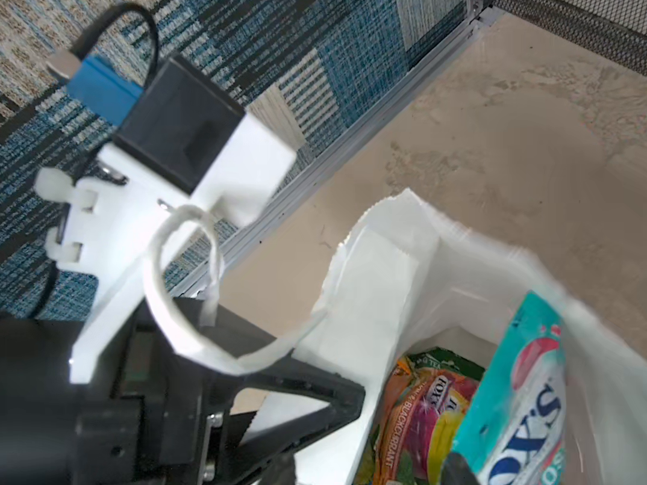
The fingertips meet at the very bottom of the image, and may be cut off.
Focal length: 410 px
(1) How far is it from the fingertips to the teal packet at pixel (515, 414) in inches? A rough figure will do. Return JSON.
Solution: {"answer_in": 5}
